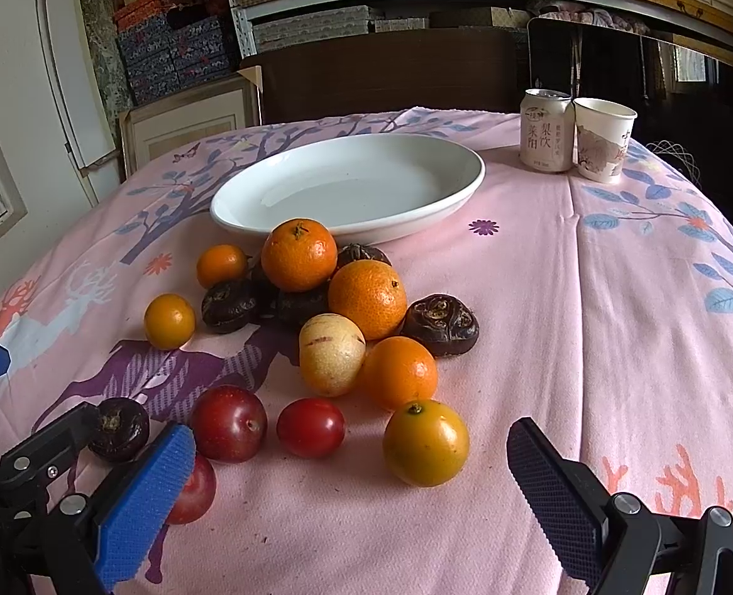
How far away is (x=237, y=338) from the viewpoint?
24.6 centimetres

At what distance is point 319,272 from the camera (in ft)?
0.729

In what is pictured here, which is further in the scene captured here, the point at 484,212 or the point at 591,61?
the point at 591,61

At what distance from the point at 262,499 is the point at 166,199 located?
1.478 feet

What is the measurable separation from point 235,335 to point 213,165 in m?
0.403

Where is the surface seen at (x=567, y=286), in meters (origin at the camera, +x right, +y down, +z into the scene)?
(0.139, -0.008, 0.242)

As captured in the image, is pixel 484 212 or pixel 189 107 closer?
pixel 484 212

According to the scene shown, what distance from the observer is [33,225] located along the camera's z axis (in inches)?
38.03

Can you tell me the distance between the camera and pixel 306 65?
108.8 cm

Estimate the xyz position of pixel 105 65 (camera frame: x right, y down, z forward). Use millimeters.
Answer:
(-1052, -974, 1108)

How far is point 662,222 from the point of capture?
0.278m

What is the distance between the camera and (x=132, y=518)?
64 millimetres

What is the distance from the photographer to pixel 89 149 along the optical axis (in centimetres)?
115.6

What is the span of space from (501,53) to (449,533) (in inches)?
47.78

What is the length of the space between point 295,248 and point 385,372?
0.088 metres

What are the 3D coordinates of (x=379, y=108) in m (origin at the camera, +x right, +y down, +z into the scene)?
(0.045, -0.603, 1.131)

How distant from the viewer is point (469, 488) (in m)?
0.151

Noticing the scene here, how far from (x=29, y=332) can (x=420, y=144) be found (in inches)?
18.40

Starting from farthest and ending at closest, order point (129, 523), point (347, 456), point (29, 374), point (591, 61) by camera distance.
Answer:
point (591, 61) > point (29, 374) > point (347, 456) > point (129, 523)

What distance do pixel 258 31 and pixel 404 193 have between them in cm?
115.6

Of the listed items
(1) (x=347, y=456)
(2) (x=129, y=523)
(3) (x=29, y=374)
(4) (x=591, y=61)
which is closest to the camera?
(2) (x=129, y=523)

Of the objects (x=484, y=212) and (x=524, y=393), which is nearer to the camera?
(x=524, y=393)

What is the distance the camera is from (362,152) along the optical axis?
43.7 cm
